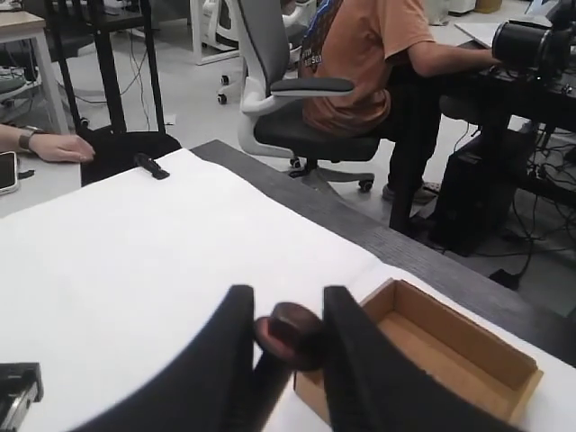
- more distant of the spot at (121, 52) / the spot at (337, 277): spot at (121, 52)
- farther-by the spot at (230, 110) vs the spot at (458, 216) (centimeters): 110.0
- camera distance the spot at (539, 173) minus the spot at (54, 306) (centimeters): 169.5
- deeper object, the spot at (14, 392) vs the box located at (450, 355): box located at (450, 355)
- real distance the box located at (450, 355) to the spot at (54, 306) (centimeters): 41.1
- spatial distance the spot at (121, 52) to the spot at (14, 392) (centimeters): 358.5
